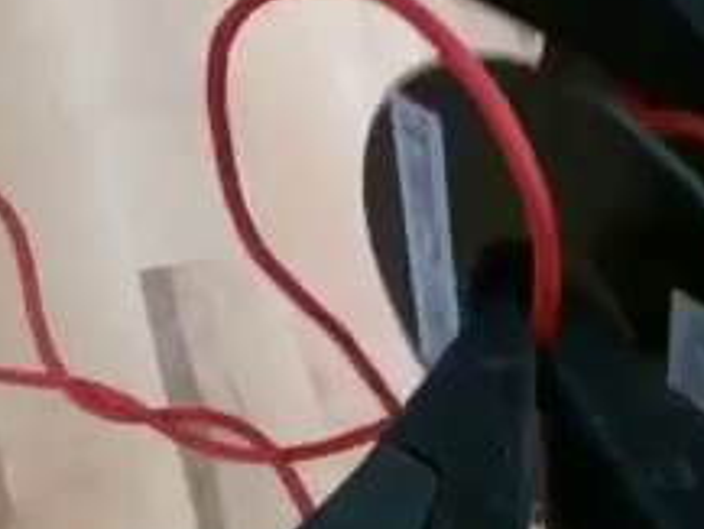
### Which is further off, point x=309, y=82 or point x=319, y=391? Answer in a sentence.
Of point x=309, y=82 and point x=319, y=391, the camera is farther from point x=309, y=82.

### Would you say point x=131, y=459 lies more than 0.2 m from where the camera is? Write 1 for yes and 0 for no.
1

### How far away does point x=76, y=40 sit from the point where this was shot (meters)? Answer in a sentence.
Measured from the camera, point x=76, y=40 is 0.360 m away.

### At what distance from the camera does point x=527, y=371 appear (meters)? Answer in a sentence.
Point x=527, y=371 is at a depth of 0.090 m.

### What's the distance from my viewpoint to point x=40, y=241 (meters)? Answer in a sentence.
Point x=40, y=241 sits 0.325 m from the camera.

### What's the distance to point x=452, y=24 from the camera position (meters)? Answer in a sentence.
The photo places point x=452, y=24 at a depth of 0.416 m.

